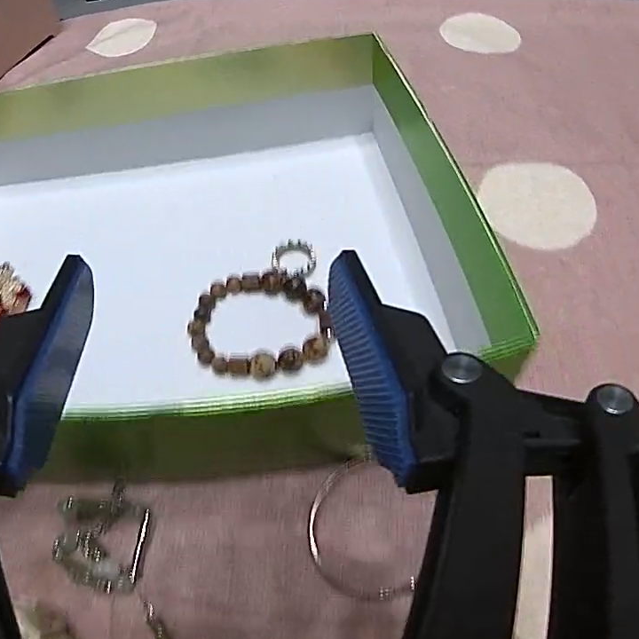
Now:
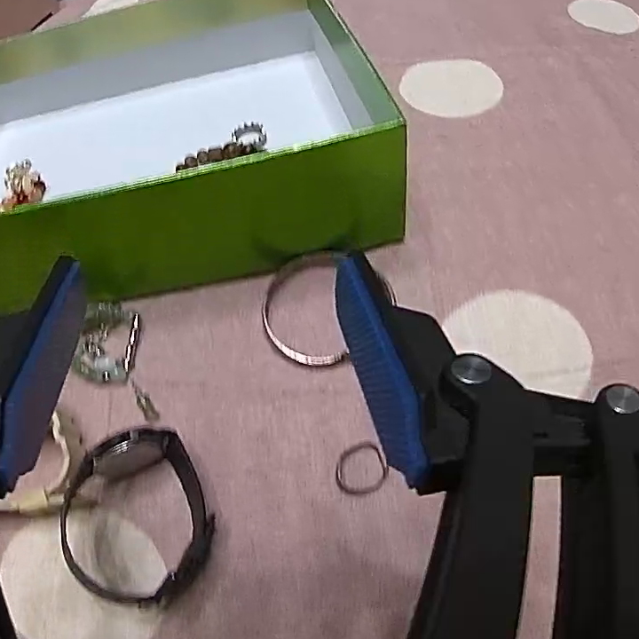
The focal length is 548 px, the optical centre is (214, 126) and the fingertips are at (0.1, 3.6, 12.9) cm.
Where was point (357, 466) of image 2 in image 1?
out of view
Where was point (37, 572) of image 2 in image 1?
out of view
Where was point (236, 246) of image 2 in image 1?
[279, 435]
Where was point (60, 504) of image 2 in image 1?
out of view
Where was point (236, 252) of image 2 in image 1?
[278, 441]
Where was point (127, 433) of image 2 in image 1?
out of view
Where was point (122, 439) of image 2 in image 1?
out of view
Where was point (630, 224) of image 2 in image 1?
out of view
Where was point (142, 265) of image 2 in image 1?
[154, 444]
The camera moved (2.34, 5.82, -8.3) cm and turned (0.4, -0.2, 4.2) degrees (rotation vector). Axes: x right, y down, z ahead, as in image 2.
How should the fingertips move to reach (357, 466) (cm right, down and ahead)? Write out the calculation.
Same point in image 1: out of view, so can't triangulate
Depth ≈ 17.4 cm
Right of the camera ≈ 5.4 cm
Down from the camera ≈ 13.0 cm
From the fingertips = (right, down, depth) − fingertips = (5.4, 13.0, 17.4) − (0.1, 3.6, 12.9) = (5.3, 9.4, 4.5) cm
Is that point where the fingertips would close? no
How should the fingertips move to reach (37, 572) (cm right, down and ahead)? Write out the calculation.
Same point in image 1: out of view, so can't triangulate
Depth ≈ 15.4 cm
Right of the camera ≈ -7.0 cm
Down from the camera ≈ 17.7 cm
From the fingertips = (right, down, depth) − fingertips = (-7.0, 17.7, 15.4) − (0.1, 3.6, 12.9) = (-7.1, 14.1, 2.5) cm
Is that point where the fingertips would close? no
